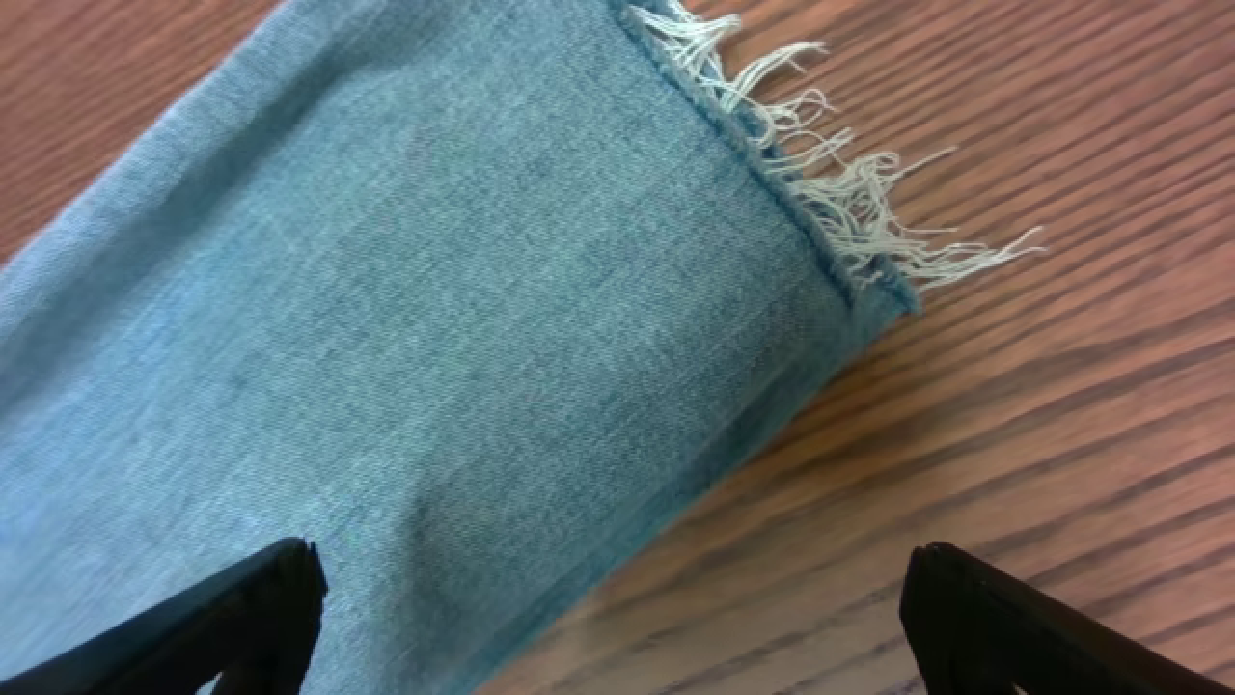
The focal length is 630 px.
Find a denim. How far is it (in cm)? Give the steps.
Position in the image: (435, 302)
Edge pixels: (138, 141), (568, 606)
Apparent size = sqrt((568 - 138)^2 + (606 - 141)^2) = 633 px
True size ≈ 14.5 cm
Distance from the camera = focal length * true size / apparent size = 630 * 14.5 / 633 = 14.4 cm
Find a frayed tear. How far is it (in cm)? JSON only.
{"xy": [842, 199], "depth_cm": 13.6}
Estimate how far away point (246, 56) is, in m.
0.138
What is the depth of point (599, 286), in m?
0.137
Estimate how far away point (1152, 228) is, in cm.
12.7
